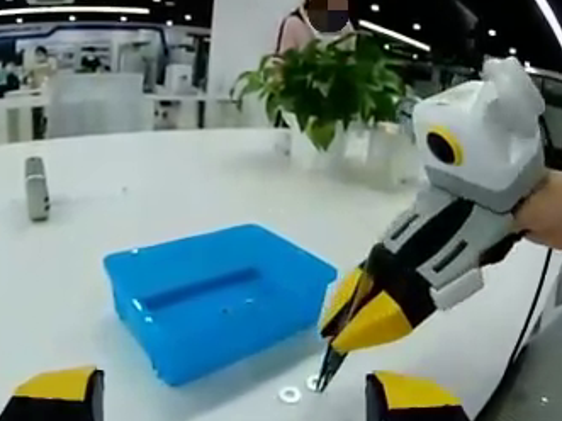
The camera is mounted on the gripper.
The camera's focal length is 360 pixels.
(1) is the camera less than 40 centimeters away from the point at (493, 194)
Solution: Yes.
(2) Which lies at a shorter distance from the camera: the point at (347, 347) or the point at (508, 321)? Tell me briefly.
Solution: That would be the point at (347, 347).
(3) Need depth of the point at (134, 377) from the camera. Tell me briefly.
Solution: Its depth is about 22.4 centimeters.
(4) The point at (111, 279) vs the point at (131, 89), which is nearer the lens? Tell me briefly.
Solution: That would be the point at (111, 279).
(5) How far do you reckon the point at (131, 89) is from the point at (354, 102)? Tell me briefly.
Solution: Roughly 131.7 centimeters in a straight line.
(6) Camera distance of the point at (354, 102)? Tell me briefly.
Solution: It's roughly 73.3 centimeters from the lens.
